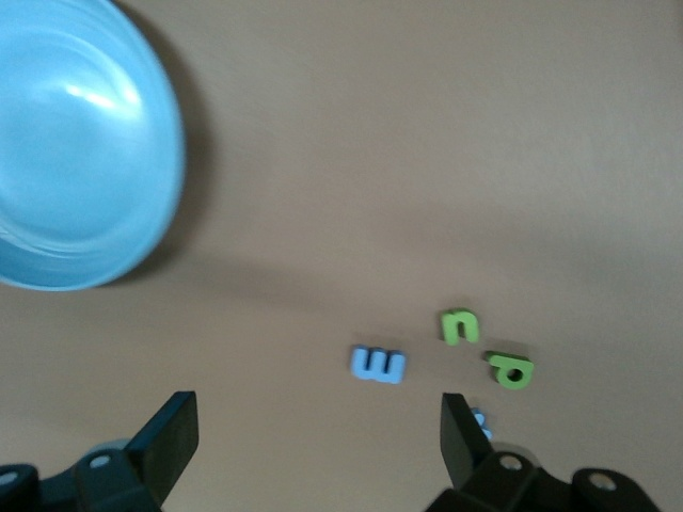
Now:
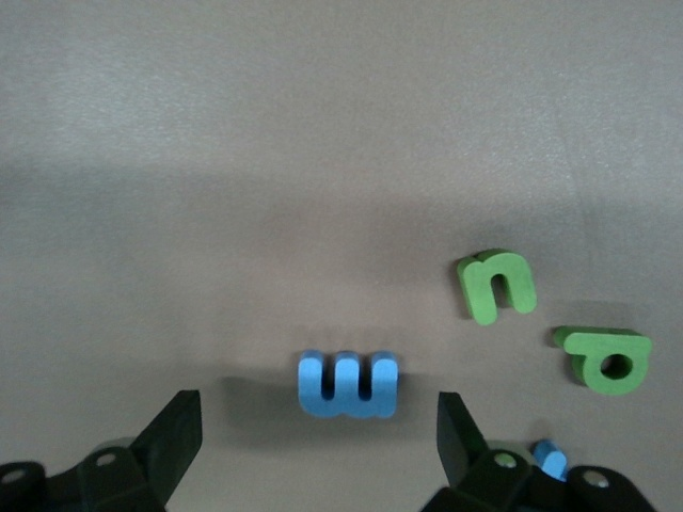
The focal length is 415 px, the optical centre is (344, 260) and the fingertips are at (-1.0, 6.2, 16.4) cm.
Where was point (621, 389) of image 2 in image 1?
[516, 387]
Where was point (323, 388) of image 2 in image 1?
[364, 364]
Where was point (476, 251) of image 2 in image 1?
[451, 307]
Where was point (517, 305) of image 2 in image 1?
[468, 338]
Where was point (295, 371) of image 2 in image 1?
[350, 354]
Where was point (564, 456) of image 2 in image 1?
[483, 416]
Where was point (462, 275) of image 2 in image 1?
[442, 319]
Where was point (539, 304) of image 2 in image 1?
[479, 338]
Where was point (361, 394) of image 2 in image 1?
[383, 370]
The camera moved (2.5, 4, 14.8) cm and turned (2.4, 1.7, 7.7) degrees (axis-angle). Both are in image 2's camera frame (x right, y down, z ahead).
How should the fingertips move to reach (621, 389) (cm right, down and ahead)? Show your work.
Match in image 1: (516, 387)
Lens distortion: small
With the camera's turn undone = (516, 387) rotated by (-2.4, -1.7, -7.7) degrees = (520, 381)
Parallax in x = 520 - 621 = -101 px
Pixels from centre = 520 - 344 = 176 px
Depth = (focal length * move right - pixels from centre * move ahead) / parallax = (415 * 2.5 - 176 * 14.8) / (-101) = (1037.5 - 2604.8) / (-101) = -1567.3 / (-101) = 15.5 cm
Right of the camera: about 10.5 cm
Down from the camera: about 4.9 cm
From the fingertips = (right, down, depth) - fingertips = (10.5, 4.9, 15.5) - (-1.0, 6.2, 16.4) = (11.5, -1.3, -0.9) cm
Between the fingers? no
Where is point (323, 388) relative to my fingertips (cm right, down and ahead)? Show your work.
Match in image 1: (364, 364)
Lens distortion: small
With the camera's turn undone = (364, 364) rotated by (-2.4, -1.7, -7.7) degrees = (367, 380)
Parallax in x = 367 - 323 = 44 px
Pixels from centre = 367 - 344 = 23 px
Depth = (focal length * move right - pixels from centre * move ahead) / parallax = (415 * 2.5 - 23 * 14.8) / 44 = (1037.5 - 340.4) / 44 = 697.1 / 44 = 15.8 cm
Right of the camera = (x - centre x) * depth / focal length = (323 - 344) * 15.8 / 415 = -0.8 cm
Down from the camera = (y - centre y) * depth / focal length = (388 - 260) * 15.8 / 415 = 4.9 cm
From the fingertips = (right, down, depth) - fingertips = (-0.8, 4.9, 15.8) - (-1.0, 6.2, 16.4) = (0.2, -1.3, -0.6) cm
Between the fingers? maybe
